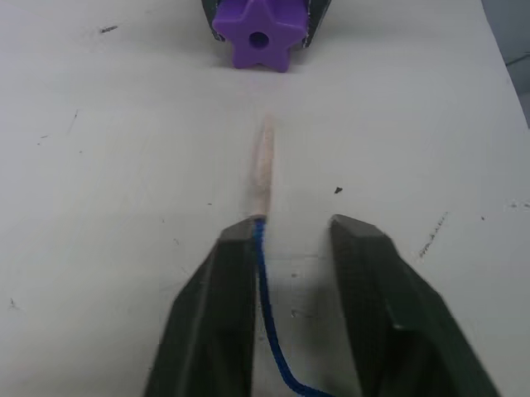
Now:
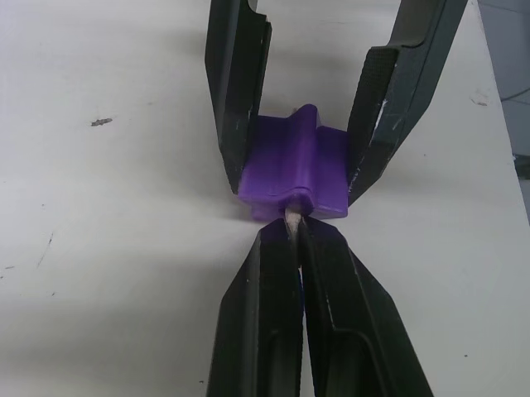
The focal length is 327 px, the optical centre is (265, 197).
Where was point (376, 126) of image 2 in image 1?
out of view
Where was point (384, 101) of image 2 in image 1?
out of view
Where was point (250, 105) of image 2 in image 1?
out of view
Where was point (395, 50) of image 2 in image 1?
out of view
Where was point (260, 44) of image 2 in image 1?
out of view
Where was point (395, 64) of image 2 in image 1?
out of view
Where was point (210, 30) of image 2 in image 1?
out of view
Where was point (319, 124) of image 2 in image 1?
out of view
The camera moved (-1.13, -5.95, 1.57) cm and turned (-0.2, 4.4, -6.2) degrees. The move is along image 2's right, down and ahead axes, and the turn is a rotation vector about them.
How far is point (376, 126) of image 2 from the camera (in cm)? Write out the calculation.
In image 1: out of view, so can't triangulate
Depth ≈ 8.0 cm
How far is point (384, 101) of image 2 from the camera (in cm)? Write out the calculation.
In image 1: out of view, so can't triangulate
Depth ≈ 7.7 cm
